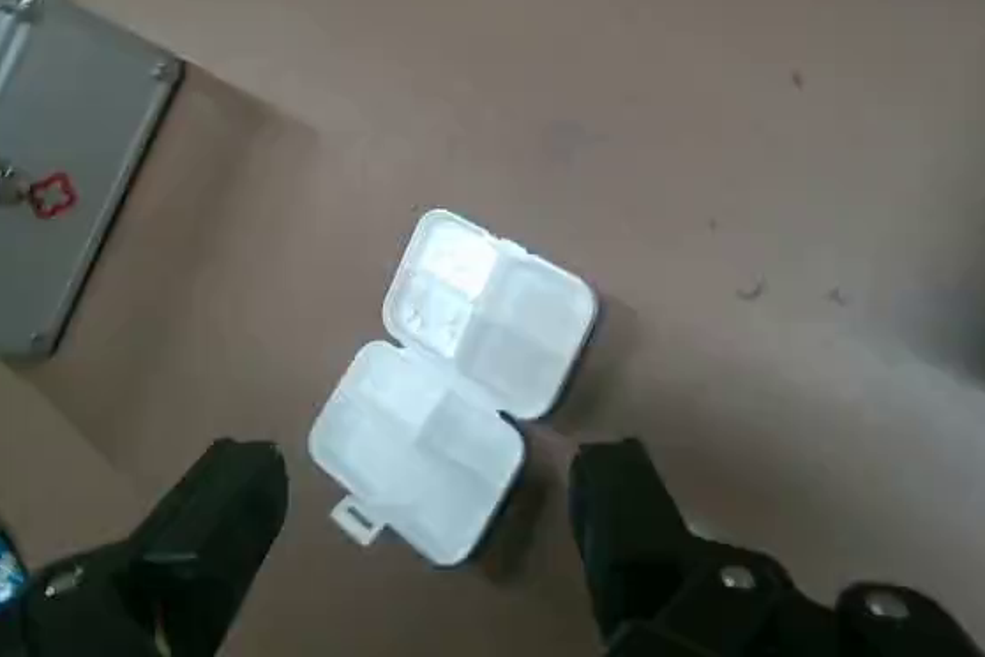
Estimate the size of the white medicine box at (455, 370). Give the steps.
Physical size: about 16.2 cm
Opposite edges: (367, 542), (520, 247)
Apparent size = sqrt((520 - 367)^2 + (542 - 247)^2) = 332 px
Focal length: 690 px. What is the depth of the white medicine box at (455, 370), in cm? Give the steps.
Depth = focal length * physical size / apparent size = 690 * 16.2 / 332 = 33.7 cm
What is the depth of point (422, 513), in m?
0.34
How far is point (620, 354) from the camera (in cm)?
33.2
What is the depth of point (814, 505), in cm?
28.5
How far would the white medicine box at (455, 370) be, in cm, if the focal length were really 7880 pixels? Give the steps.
Depth = focal length * physical size / apparent size = 7880 * 16.2 / 332 = 384.5 cm
